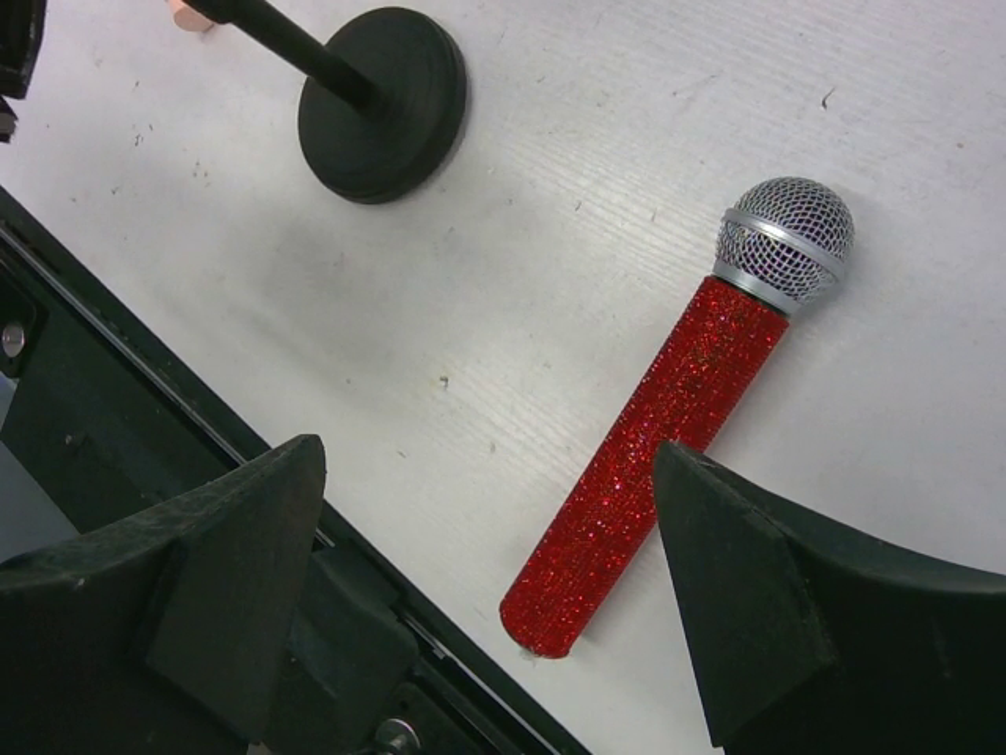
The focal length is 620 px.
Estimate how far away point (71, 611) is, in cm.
6.1
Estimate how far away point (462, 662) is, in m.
0.339
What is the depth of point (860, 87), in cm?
25.9
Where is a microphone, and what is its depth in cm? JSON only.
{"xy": [788, 235], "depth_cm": 22.4}
